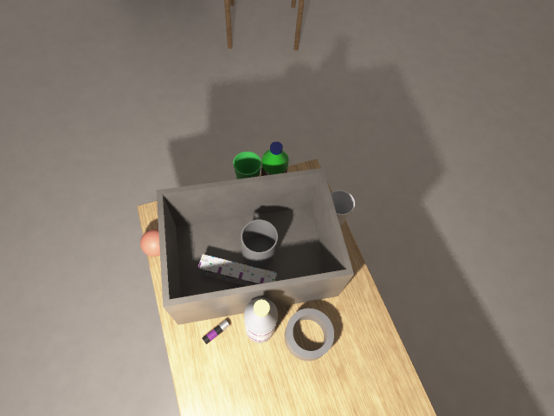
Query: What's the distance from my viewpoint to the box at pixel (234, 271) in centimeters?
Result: 90.7 centimeters
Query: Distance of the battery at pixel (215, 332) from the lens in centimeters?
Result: 87.1 centimeters
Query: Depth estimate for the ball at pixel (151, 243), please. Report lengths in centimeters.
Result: 91.2 centimeters
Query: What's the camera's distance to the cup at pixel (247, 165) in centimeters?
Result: 102.9 centimeters
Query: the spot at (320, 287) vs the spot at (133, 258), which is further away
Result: the spot at (133, 258)
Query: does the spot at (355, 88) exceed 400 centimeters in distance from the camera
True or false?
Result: false
